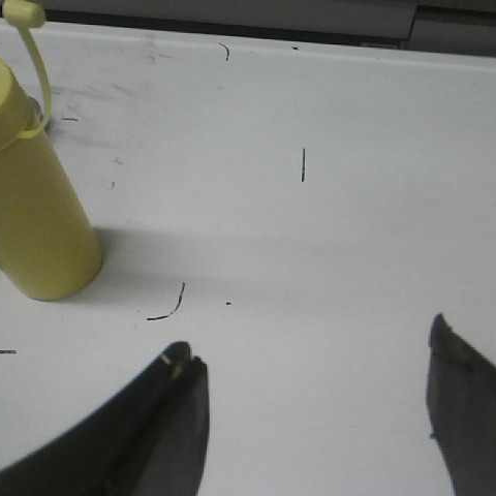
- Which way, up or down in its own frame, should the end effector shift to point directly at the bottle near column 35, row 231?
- For pointing at the bottle near column 35, row 231, the required vertical shift in the end effector's frame is down.
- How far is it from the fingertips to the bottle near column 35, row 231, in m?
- The separation between the fingertips and the bottle measures 0.243 metres.
